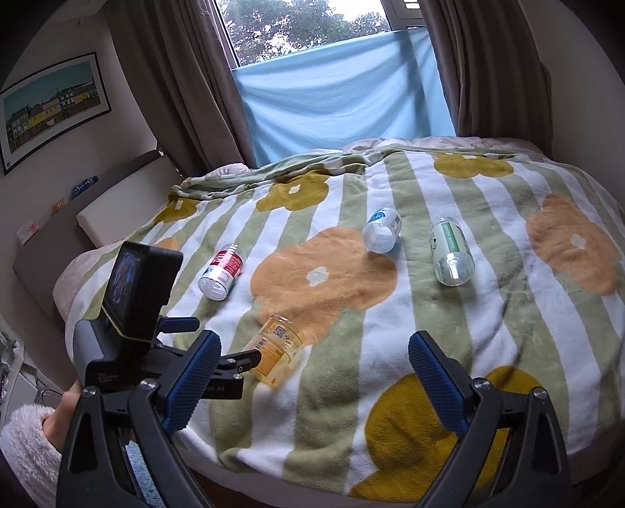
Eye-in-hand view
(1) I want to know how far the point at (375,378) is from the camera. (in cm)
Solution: 25.5 centimetres
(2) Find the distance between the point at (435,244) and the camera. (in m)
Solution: 0.326 metres
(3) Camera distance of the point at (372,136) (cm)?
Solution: 108.6 centimetres
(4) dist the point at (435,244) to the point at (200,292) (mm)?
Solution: 479 millimetres
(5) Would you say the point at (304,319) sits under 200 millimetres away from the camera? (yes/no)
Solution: No
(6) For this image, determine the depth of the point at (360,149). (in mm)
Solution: 897 millimetres
